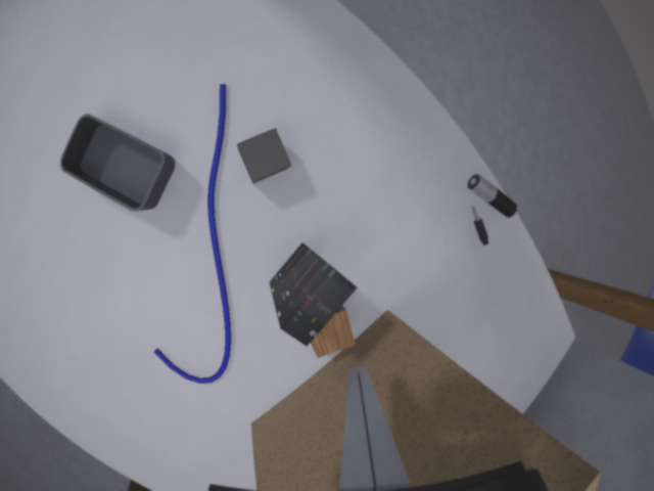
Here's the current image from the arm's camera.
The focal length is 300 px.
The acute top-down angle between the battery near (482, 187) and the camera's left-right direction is 24 degrees.
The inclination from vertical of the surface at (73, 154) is 0 degrees.
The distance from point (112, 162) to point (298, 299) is 8.0in.
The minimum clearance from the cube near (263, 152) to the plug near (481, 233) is 7.8in.
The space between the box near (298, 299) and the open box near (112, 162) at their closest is 4.7in.
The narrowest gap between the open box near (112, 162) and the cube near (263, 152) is 2.2in.
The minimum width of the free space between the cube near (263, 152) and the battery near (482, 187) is 7.5in.
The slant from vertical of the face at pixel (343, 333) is 90 degrees.
